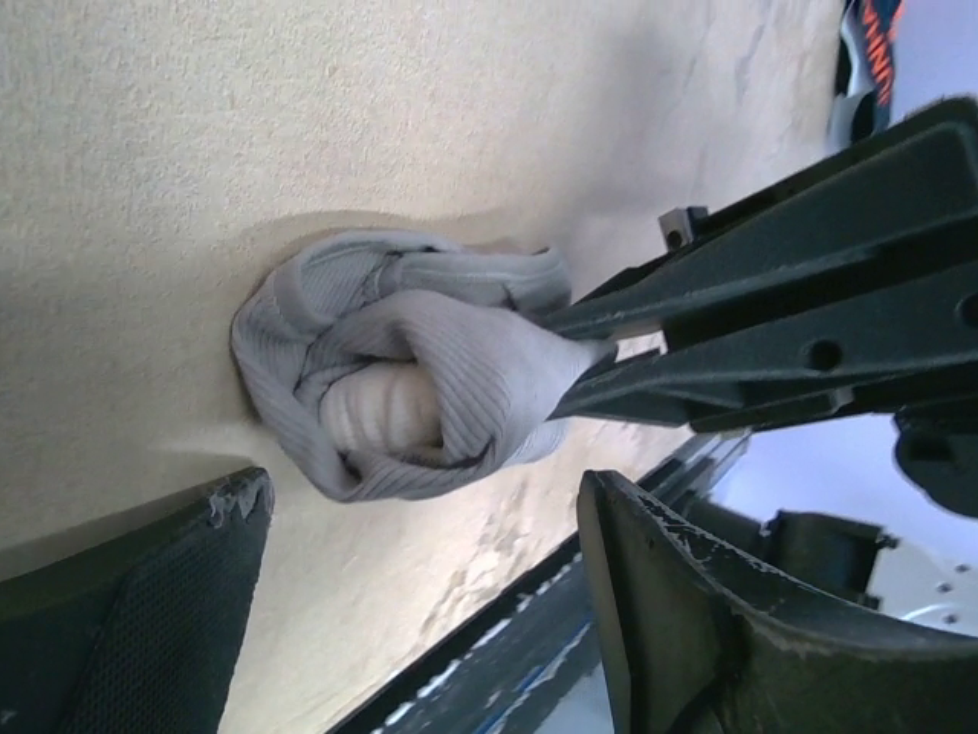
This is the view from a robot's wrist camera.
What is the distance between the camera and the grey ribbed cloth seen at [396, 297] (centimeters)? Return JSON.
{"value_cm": 14.1}

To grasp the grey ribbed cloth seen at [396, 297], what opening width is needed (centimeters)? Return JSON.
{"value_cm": 6.0}

